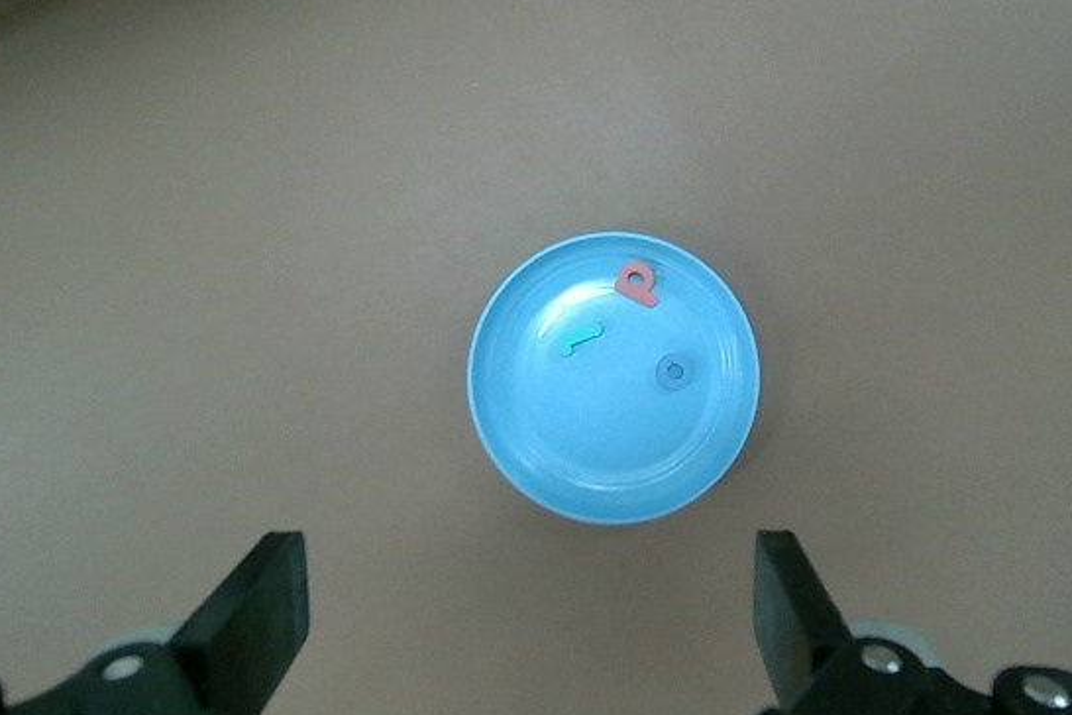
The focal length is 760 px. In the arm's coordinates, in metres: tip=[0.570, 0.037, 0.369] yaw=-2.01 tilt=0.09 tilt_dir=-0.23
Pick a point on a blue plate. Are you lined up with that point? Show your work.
Blue plate: at (586, 442)
Going straight down, the gripper lands at: (578, 350)
Offset right in the picture ≈ 0.003 m
Offset up in the picture ≈ -0.064 m
Picture right, in the arm's axes = (cos(yaw), sin(yaw)) = (cos(-2.01), sin(-2.01)) = (-0.425, -0.905)
Picture up, in the arm's axes = (-sin(yaw), cos(yaw)) = (0.905, -0.425)
Move = offset right × picture right + offset up × picture up = 0.003 × (-0.425, -0.905) + (-0.064) × (0.905, -0.425) = (-0.059, 0.024) m
Goal = tip + move = (0.570, 0.037) + (-0.059, 0.024) = (0.511, 0.061) m
Distance to move = √((-0.059)² + 0.024²) = 0.064 m
Lined up (within 0.02 m)? 0.064 ≥ 0.02, so no
